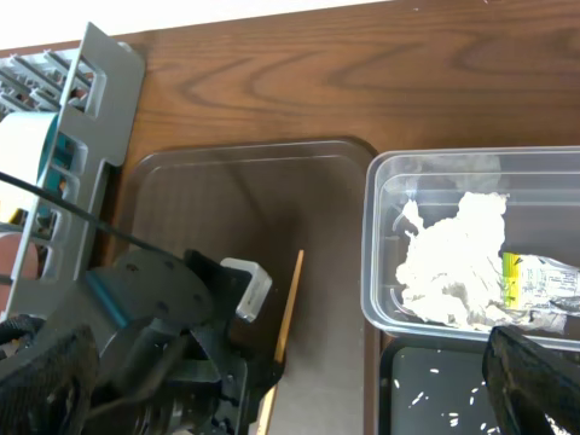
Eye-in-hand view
- Taking 70 centimeters as the threshold, is point (247, 88) beyond it from the camera? Reply YES or NO.
- NO
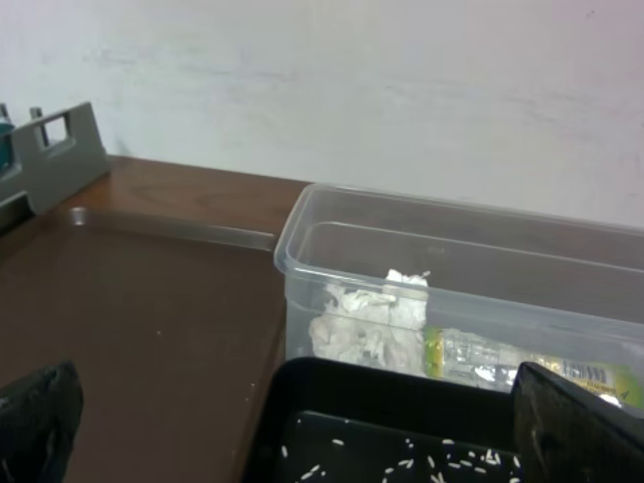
- Taking 30 centimeters as the threshold, is point (552, 269) beyond it from the camera? Reply YES or NO.
- YES
